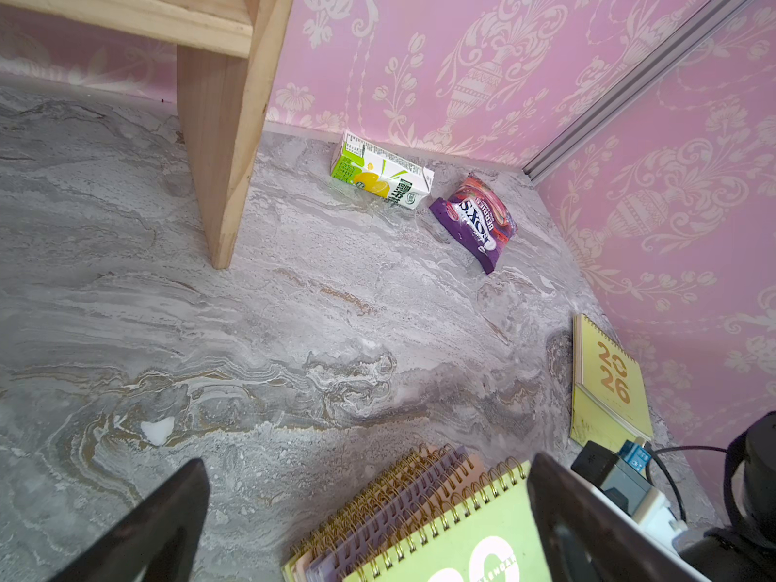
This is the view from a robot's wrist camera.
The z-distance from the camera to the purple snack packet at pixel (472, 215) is 49.3 cm.
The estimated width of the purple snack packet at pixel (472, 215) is 11.4 cm.
